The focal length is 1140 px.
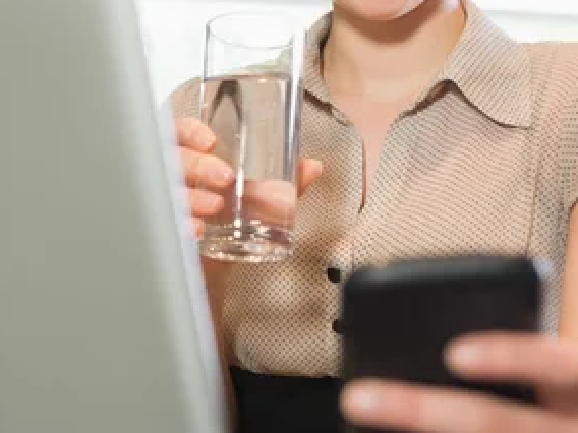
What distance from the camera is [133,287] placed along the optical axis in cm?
40

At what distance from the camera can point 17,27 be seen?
394 mm

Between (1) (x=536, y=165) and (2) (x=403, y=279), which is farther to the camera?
(1) (x=536, y=165)

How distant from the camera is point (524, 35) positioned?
4.09 m

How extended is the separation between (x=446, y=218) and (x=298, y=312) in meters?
0.16

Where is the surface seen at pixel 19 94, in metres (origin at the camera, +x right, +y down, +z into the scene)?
(-0.09, -0.04, 0.40)

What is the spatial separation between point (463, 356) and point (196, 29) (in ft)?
11.2

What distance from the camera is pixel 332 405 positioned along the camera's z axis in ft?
3.38

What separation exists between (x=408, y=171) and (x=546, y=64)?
0.17 m

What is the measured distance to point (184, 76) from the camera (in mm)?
3768

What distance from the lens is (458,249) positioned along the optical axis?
3.39 ft

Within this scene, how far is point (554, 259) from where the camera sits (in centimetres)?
106

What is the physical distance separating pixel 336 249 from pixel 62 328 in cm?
68

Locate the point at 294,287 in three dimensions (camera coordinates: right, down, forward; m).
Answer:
(0.00, 0.07, 1.09)

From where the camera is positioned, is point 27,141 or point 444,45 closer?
point 27,141

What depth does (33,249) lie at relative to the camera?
16.1 inches

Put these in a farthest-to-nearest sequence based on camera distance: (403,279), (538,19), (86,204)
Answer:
(538,19) → (403,279) → (86,204)

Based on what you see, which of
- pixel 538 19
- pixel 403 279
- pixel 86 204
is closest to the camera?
pixel 86 204

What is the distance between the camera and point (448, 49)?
46.4 inches

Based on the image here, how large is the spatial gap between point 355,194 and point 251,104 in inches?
10.6

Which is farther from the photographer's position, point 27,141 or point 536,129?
point 536,129

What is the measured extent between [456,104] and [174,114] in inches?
12.3

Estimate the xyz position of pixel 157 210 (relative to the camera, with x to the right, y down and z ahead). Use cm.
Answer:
(-5, 0, 39)
